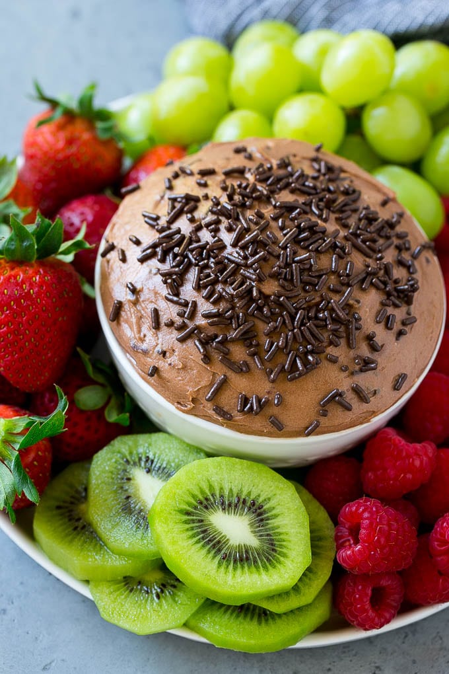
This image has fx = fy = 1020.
> How much jaw opening does the kiwi slice near 232,529 require?
(A) 2 inches
(B) 1 inch
(A) 2 inches
> the raspberry near 374,538, width
Answer in inches. No need to be exact.
1 inch.
> Is the strawberry near 70,150 more than 0.6 inches in width?
(A) Yes
(B) No
(A) Yes
> Give your best guess for how wide the green grape near 358,68 is. Answer in inches. No need to be exact.
1 inch.
